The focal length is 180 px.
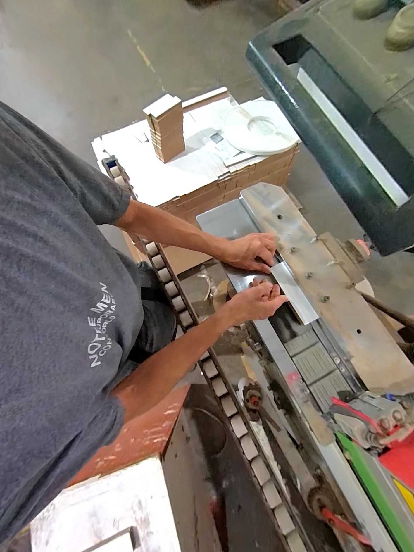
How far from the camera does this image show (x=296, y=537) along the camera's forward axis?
33.2cm

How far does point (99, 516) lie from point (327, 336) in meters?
0.726

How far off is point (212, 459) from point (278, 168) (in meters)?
1.825

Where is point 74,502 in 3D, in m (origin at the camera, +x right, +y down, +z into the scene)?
(-0.340, 0.578, 0.462)

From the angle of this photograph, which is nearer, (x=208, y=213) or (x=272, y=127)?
(x=208, y=213)

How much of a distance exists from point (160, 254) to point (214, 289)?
0.908m

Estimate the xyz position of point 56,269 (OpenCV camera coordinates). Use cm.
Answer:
(-15.2, -0.7, 18.3)

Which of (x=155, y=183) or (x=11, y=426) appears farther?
(x=155, y=183)

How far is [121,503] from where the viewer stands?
1.524 ft

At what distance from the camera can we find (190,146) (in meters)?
1.008

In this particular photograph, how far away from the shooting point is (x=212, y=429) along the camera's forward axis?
1.130 m

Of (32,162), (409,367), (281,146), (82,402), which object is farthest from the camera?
(281,146)

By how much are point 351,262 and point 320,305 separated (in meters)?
0.157

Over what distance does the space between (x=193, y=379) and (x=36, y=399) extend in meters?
1.205

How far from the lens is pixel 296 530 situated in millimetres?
336

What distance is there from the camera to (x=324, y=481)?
1.606ft

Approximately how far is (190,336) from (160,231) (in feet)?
0.782

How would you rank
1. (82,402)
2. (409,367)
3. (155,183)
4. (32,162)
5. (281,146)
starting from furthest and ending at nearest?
(155,183)
(281,146)
(409,367)
(82,402)
(32,162)

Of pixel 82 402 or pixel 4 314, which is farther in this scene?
pixel 82 402

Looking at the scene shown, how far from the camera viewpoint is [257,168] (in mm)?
1023

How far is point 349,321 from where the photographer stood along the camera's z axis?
0.397m

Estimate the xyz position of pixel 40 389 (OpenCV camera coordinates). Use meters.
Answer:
(-0.155, 0.106, 0.168)

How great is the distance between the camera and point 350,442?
0.993 ft
